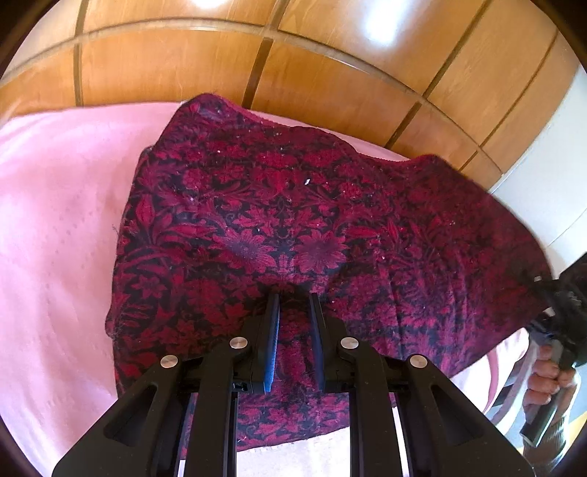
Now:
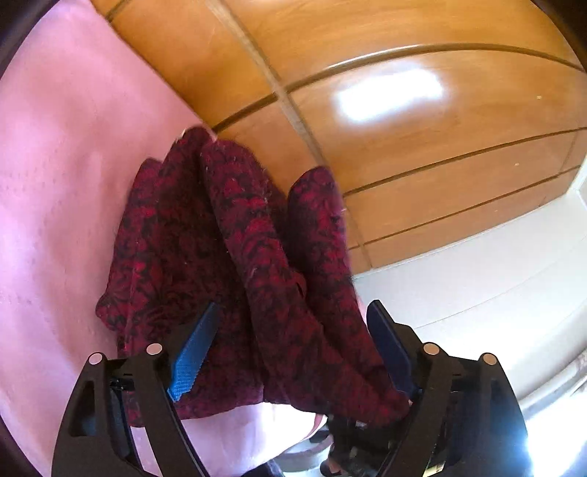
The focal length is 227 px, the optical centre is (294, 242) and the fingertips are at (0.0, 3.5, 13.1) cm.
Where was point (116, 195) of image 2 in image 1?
[115, 204]
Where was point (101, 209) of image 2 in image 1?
[101, 227]
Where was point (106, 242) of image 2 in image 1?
[109, 255]
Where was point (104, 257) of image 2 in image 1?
[107, 269]
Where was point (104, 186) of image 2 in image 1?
[102, 206]
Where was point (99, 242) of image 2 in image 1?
[103, 257]
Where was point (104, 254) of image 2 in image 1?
[107, 267]
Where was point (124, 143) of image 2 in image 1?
[118, 161]
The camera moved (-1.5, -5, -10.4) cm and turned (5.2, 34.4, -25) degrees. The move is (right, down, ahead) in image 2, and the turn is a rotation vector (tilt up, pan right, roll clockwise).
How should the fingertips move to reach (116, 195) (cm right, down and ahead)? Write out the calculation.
In image 1: (115, 204)
Lens distortion: too large to triangulate
Depth ≈ 14.8 cm
Right of the camera ≈ -15.4 cm
Down from the camera ≈ -4.0 cm
From the fingertips = (right, down, depth) − fingertips = (-15.4, -4.0, 14.8) − (0.0, 3.5, 13.1) = (-15.4, -7.5, 1.7) cm
Would the fingertips close on that exact spot? no
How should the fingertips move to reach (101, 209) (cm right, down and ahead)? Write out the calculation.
In image 1: (101, 227)
Lens distortion: too large to triangulate
Depth ≈ 13.1 cm
Right of the camera ≈ -15.4 cm
Down from the camera ≈ -2.6 cm
From the fingertips = (right, down, depth) − fingertips = (-15.4, -2.6, 13.1) − (0.0, 3.5, 13.1) = (-15.4, -6.1, 0.0) cm
Would the fingertips close on that exact spot? no
